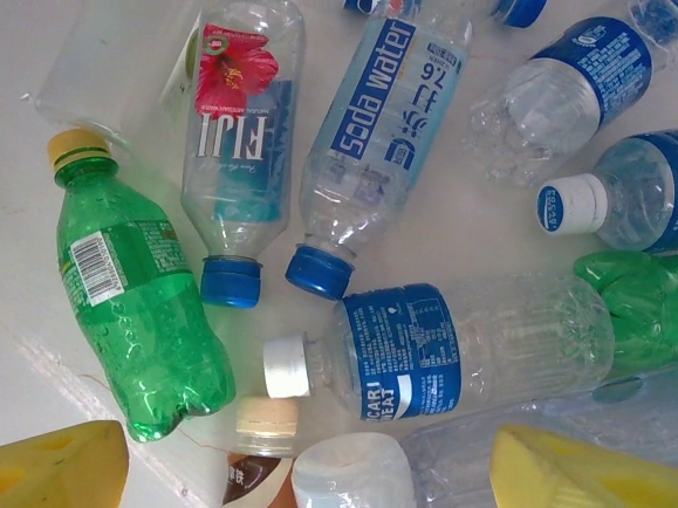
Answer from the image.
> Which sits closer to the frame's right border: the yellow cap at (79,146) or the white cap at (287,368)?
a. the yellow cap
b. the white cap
b. the white cap
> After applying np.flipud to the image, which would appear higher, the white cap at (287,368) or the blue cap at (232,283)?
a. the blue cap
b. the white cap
b. the white cap
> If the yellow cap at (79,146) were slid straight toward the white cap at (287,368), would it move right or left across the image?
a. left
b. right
b. right
